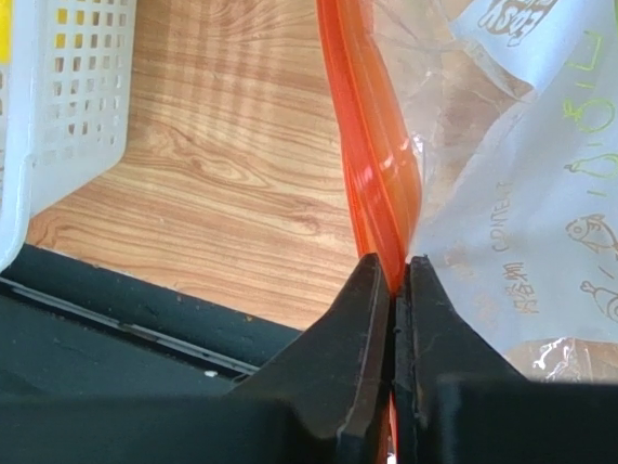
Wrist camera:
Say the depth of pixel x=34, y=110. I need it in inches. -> 11 in.
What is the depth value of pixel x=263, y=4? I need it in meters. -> 0.34 m.
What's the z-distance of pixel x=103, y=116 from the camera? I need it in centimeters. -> 37 cm.
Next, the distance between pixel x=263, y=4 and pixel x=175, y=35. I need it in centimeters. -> 6 cm.
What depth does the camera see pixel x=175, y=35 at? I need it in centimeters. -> 37 cm.
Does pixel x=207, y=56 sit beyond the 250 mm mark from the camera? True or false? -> True.
